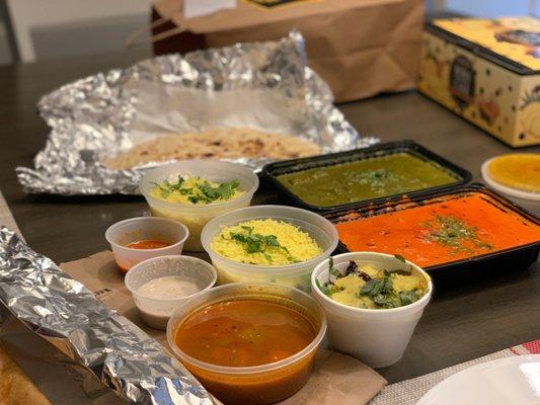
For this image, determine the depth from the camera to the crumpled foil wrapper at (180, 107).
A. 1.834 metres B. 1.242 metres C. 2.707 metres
B. 1.242 metres
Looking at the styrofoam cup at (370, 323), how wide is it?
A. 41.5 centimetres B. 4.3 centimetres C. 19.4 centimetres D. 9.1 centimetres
D. 9.1 centimetres
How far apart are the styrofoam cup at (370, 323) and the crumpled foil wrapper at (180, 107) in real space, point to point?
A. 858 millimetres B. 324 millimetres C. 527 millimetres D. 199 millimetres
C. 527 millimetres
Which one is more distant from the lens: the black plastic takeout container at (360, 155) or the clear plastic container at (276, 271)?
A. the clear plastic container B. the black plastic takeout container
B. the black plastic takeout container
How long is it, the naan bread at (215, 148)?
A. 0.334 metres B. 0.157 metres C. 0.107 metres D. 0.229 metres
D. 0.229 metres
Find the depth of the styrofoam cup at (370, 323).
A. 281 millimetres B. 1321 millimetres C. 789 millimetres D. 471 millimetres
C. 789 millimetres
